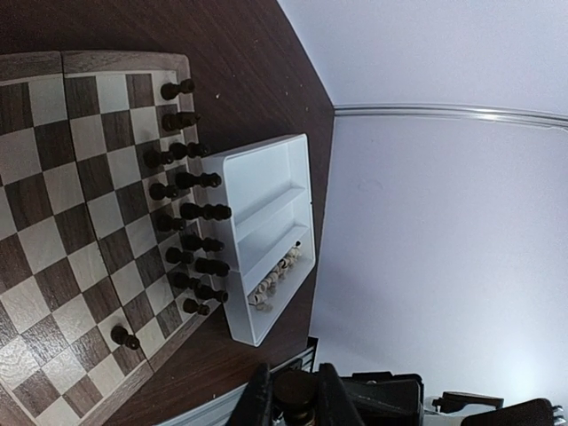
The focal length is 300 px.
> How far is the surface at x=162, y=307 from where the picture was taken, in cm?
26.3
> Can you tell if the surface at x=219, y=61 is closer to the camera than the surface at x=416, y=397?
no
> From the viewpoint of this shot, is the surface at x=137, y=11 under 10 centimetres away?
no
> Given 50 centimetres, is the surface at x=405, y=307 nearer the camera than that?
no
> how far is it the surface at x=134, y=414 to the surface at x=416, y=397
In cm, please.
28.3
> Give me the range from the camera to the surface at x=489, y=98. In cm, please.
69.0
> Please compute the straight-line distance between the surface at x=137, y=11 and the surface at x=489, y=98. In cm, please.
88.1
> 60 centimetres — is the surface at x=134, y=414 closer than that to the camera?
yes
